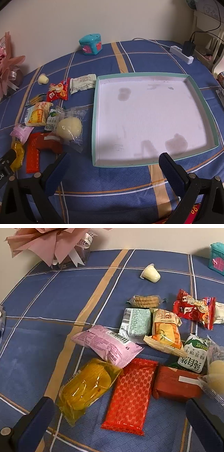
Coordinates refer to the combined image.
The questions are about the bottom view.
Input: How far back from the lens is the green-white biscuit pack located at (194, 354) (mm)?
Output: 217 millimeters
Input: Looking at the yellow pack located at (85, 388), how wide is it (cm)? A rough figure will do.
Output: 5 centimeters
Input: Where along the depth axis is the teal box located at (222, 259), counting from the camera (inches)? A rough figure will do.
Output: 12 inches
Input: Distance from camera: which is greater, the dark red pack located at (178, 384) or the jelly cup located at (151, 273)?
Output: the jelly cup
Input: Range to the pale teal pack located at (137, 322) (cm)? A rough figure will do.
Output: 26 centimeters
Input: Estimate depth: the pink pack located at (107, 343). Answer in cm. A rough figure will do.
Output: 23 centimeters
